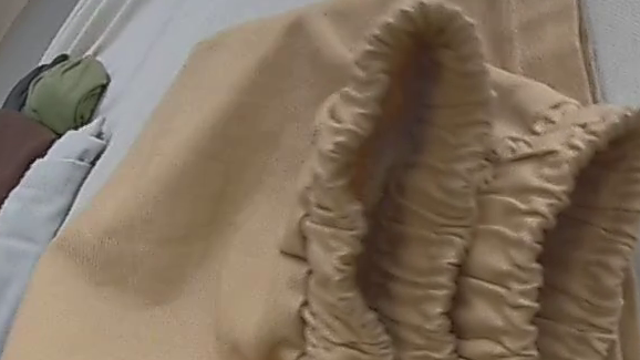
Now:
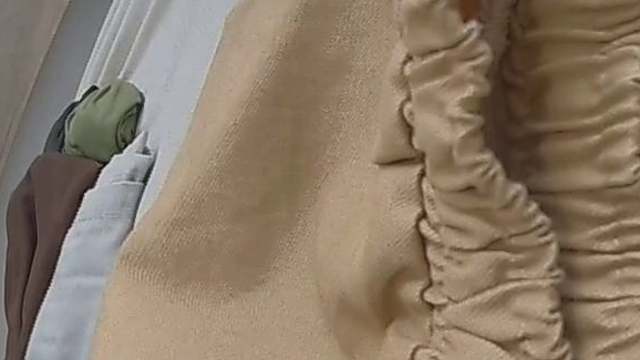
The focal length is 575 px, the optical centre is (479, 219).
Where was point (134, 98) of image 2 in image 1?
[100, 78]
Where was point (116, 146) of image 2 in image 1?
[73, 122]
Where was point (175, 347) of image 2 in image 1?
[93, 339]
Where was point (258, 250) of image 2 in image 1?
[176, 276]
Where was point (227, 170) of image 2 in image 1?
[164, 204]
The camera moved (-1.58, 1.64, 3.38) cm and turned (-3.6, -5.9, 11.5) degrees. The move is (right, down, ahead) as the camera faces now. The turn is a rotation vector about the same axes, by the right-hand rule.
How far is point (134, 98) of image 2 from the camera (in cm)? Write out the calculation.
Same point in image 1: (100, 78)
Lens distortion: too large to triangulate
Depth by eye ≈ 45.9 cm
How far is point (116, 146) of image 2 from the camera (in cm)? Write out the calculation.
Same point in image 1: (73, 122)
Lens distortion: too large to triangulate
Depth by eye ≈ 43.1 cm
